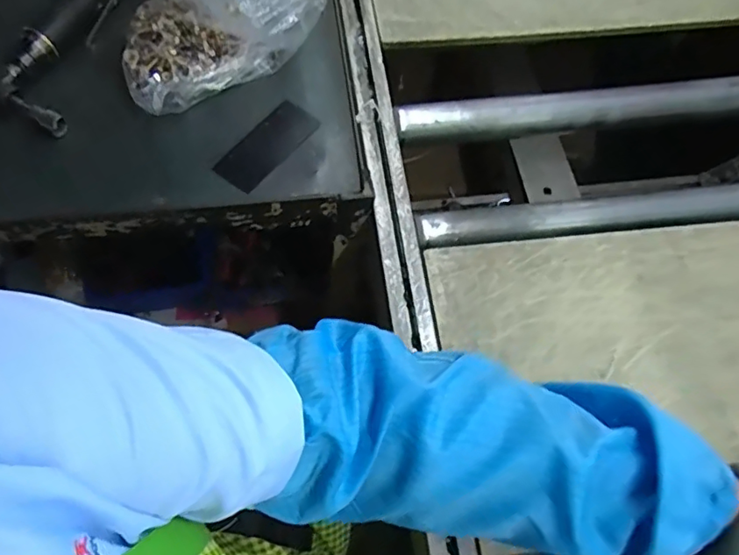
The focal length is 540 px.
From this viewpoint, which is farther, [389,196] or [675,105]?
[675,105]

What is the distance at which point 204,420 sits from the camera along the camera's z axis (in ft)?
0.711

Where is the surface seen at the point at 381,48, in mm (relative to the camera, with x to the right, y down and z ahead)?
(12, -272, 672)

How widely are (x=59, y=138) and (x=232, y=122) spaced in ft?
0.612

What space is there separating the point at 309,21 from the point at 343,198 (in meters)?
0.195

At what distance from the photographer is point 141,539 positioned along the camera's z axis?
212 millimetres

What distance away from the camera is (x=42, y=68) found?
1.941 ft

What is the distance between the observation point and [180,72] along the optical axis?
58.7 centimetres

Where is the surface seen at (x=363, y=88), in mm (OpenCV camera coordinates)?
(-9, -216, 643)

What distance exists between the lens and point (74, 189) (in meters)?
0.544

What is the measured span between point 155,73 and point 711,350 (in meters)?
0.627

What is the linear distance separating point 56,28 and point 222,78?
197 mm

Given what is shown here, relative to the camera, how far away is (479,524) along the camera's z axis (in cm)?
30.8

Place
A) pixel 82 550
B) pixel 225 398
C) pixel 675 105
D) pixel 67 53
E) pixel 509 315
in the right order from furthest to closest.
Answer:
pixel 675 105 → pixel 67 53 → pixel 509 315 → pixel 225 398 → pixel 82 550

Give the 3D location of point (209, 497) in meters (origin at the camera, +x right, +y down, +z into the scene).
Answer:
(-0.071, 0.097, 0.228)

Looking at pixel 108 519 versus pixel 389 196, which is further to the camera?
pixel 389 196

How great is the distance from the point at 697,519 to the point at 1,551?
29.5cm

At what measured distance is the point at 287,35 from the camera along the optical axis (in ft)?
1.900

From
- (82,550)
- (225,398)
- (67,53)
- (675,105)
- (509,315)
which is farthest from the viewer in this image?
(675,105)

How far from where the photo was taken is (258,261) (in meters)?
0.894

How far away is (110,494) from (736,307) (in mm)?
589

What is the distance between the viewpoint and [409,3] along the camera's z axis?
0.710 metres
